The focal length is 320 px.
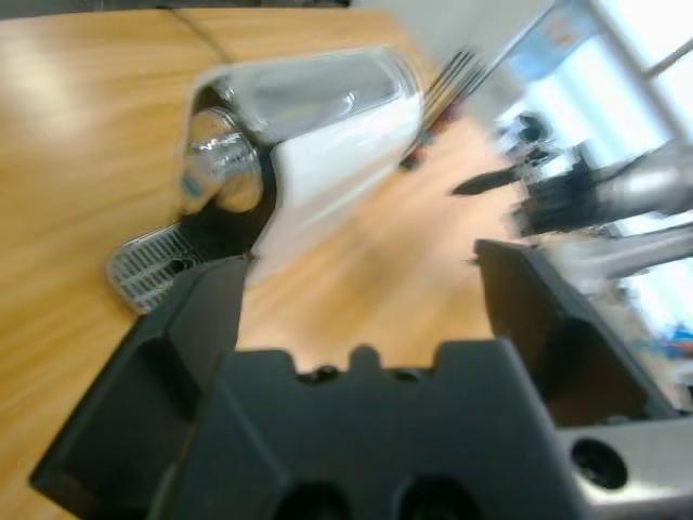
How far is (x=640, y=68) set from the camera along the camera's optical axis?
169.2cm

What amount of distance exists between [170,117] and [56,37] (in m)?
0.148

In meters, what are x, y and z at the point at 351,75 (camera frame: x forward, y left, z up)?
(0.243, 0.002, 0.156)

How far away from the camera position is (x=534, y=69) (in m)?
1.948

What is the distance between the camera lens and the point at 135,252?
296mm

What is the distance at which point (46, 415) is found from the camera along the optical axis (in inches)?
9.46

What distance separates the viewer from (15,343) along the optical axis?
0.245m

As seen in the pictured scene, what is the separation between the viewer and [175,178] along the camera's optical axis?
14.57 inches

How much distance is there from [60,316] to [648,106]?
8.568 ft

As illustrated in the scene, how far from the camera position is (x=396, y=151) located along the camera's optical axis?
0.308m

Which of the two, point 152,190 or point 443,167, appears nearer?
point 152,190

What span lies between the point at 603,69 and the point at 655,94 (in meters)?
0.309

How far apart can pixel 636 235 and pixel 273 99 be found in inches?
23.68

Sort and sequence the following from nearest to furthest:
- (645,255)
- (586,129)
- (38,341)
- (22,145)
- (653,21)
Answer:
(38,341)
(22,145)
(645,255)
(653,21)
(586,129)

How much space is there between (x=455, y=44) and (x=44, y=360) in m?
2.584

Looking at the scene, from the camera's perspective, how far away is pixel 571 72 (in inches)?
73.64

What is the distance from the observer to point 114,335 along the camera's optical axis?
0.284 m

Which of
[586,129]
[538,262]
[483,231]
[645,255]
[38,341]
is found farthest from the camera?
[586,129]

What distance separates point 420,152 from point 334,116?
50.6cm

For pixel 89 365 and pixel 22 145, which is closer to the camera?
pixel 89 365

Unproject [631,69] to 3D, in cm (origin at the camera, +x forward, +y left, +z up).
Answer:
(171.7, -153.4, 116.5)

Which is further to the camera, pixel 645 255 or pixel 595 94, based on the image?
pixel 595 94

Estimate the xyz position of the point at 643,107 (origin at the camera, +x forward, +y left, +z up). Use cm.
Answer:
(176.7, -163.7, 97.8)
